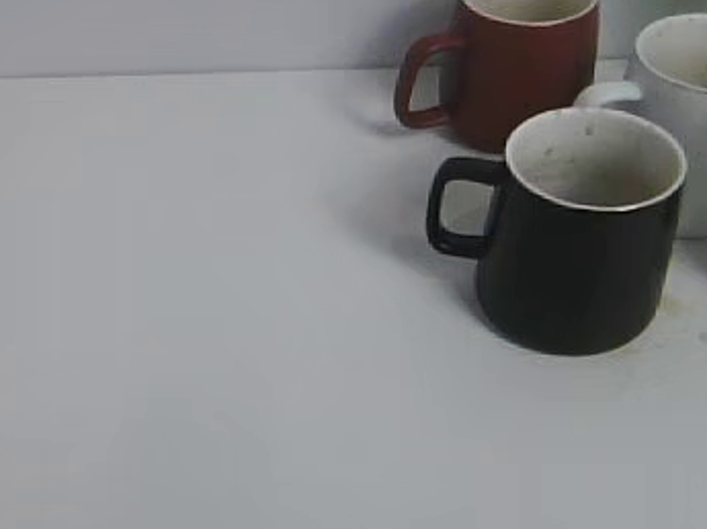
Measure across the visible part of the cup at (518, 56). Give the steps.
Physical size ≈ 9.1 cm
Opposite edges: (441, 33), (590, 79)
Apparent size = √((590 - 441)² + (79 - 33)²) = 156 px
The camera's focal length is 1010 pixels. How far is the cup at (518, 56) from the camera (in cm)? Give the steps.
Distance from the camera = focal length × physical size / apparent size = 1010 × 9.1 / 156 = 58.9 cm
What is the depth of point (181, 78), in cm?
68.7
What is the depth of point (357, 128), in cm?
63.9
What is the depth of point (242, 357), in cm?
49.8
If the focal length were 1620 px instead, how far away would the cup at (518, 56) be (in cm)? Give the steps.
Distance from the camera = focal length × physical size / apparent size = 1620 × 9.1 / 156 = 94.5 cm
